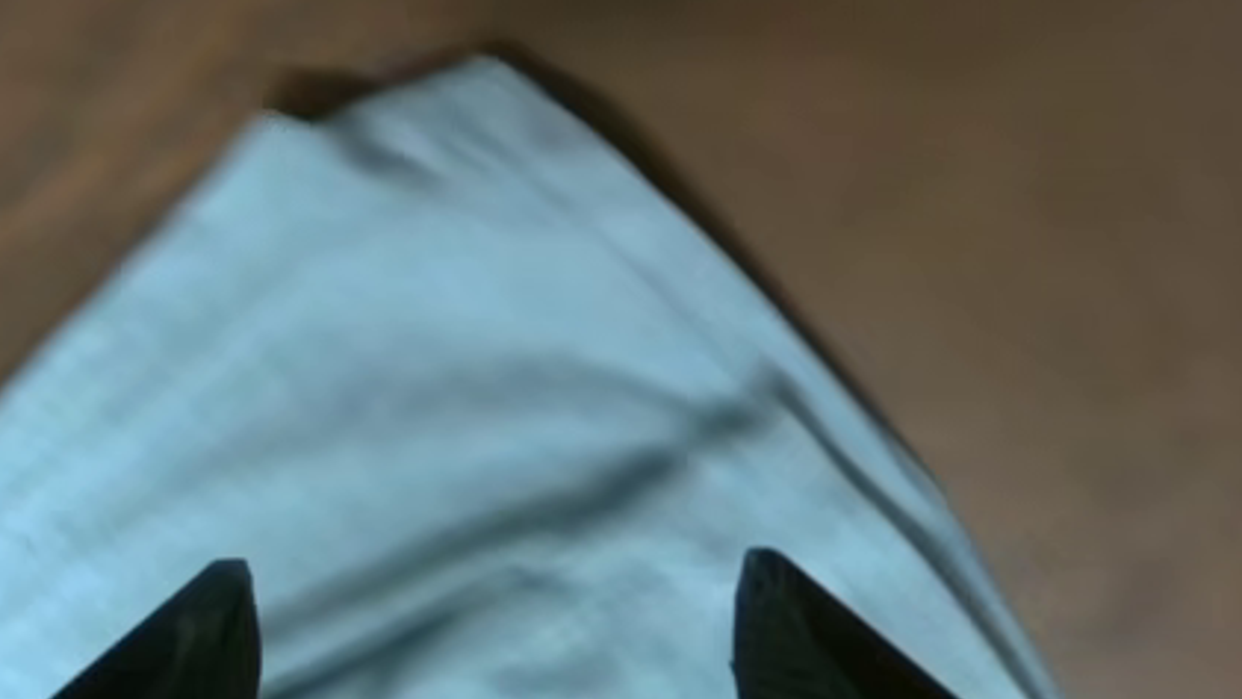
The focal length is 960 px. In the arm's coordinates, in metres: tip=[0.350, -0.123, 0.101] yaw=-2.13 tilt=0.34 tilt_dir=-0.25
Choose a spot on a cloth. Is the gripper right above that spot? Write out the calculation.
Cloth: pixel (429, 384)
Spot straight below the gripper: (548, 389)
Error right in the picture: about -0.026 m
Error up in the picture: about 0.000 m
Picture right, in the arm's axes = (cos(yaw), sin(yaw)) = (cos(-2.13), sin(-2.13)) = (-0.531, -0.848)
Picture up, in the arm's axes = (-sin(yaw), cos(yaw)) = (0.848, -0.531)
Move = error right * picture right + error up * picture up = -0.026 * (-0.531, -0.848) + 0.000 * (0.848, -0.531) = (0.014, 0.022) m
Goal = tip + move = (0.350, -0.123) + (0.014, 0.022) = (0.364, -0.101) m
Distance to move = sqrt(0.014^2 + 0.022^2) = 0.026 m
Lined up (within 0.02 m)? 0.026 >= 0.02, so no
